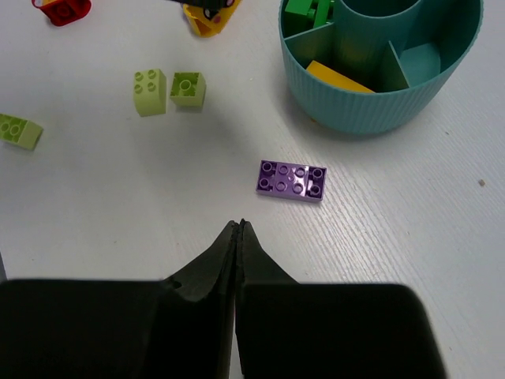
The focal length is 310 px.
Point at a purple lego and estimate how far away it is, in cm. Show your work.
Pixel: (286, 181)
Endpoints: (259, 177), (323, 185)
Size in the image = √((323 − 259)² + (185 − 177)²) = 64 px
Real size ≈ 6.2 cm
Distance = focal length × real size / size in the image = 310 × 6.2 / 64 = 30.0 cm
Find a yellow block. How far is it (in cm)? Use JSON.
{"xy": [323, 73], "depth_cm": 26.3}
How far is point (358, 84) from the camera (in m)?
0.255
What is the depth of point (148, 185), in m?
0.341
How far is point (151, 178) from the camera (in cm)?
34.2
